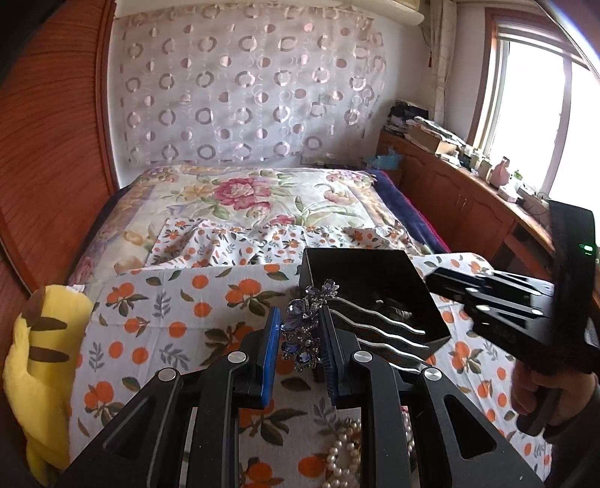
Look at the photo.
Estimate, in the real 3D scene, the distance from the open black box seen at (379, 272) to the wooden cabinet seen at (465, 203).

Around 1371 mm, point to point.

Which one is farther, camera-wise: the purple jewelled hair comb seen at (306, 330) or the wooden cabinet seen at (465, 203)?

It would be the wooden cabinet.

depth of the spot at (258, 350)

The spot at (258, 350) sits about 83 mm away.

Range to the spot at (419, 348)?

168 mm or so.

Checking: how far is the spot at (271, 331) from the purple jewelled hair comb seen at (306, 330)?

I get 34 mm.

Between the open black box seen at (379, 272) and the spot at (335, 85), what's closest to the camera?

The open black box seen at (379, 272) is nearer.

